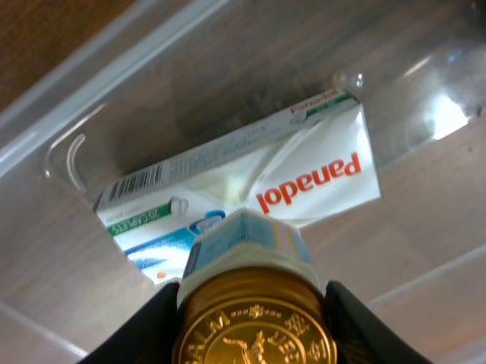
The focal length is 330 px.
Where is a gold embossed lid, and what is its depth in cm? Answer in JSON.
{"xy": [252, 309], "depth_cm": 7.4}
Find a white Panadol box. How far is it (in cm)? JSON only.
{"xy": [287, 168], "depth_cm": 14.0}
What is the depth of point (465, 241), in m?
0.22
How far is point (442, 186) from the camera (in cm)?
19.4
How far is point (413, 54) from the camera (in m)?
0.15
